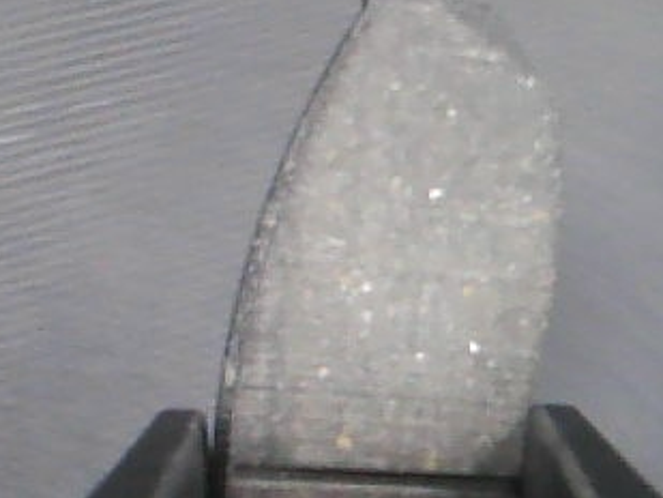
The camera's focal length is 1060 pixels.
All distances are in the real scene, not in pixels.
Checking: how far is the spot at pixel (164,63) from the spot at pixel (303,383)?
11.1 centimeters.
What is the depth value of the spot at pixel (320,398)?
11.1 centimeters.
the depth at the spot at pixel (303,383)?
11.1 centimeters.
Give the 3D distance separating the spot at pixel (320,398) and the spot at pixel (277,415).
0.5 centimeters.
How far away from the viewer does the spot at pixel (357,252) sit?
11.1 centimeters.
